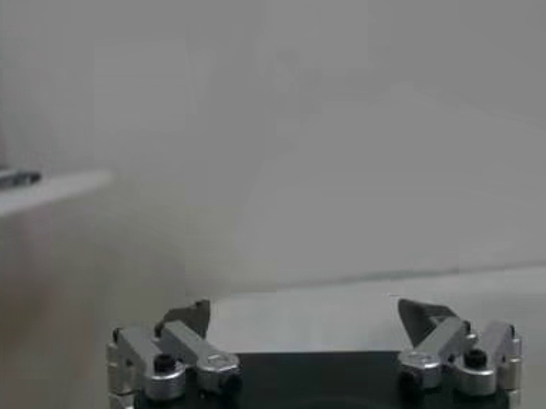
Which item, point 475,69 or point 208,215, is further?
point 208,215

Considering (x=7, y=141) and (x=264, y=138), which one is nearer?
(x=264, y=138)

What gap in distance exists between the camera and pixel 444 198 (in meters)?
0.64

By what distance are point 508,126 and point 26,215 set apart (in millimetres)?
728

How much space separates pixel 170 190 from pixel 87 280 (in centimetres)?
20.7

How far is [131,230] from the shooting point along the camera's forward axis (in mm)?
724

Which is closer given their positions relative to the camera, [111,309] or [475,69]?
[475,69]

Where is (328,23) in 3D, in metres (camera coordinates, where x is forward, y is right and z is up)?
(0.622, 0.074, 0.242)

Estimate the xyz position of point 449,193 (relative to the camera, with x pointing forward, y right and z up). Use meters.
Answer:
(0.634, 0.241, 0.016)

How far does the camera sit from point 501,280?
597 millimetres

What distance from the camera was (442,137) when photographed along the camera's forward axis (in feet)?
2.04

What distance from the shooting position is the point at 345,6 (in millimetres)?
613

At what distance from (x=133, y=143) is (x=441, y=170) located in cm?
44.4

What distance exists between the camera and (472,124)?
61.3 centimetres

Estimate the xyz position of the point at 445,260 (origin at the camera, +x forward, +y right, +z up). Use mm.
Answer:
(650, 241, -77)

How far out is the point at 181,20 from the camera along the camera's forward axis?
655 mm

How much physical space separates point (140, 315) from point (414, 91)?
529mm

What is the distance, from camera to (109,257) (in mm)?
738

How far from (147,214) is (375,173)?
0.34 metres

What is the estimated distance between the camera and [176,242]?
2.344ft

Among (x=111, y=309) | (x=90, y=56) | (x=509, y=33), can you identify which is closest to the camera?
(x=509, y=33)

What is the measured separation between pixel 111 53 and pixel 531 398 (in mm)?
658

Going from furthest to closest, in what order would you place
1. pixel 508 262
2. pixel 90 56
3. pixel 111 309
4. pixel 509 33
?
pixel 111 309, pixel 90 56, pixel 508 262, pixel 509 33
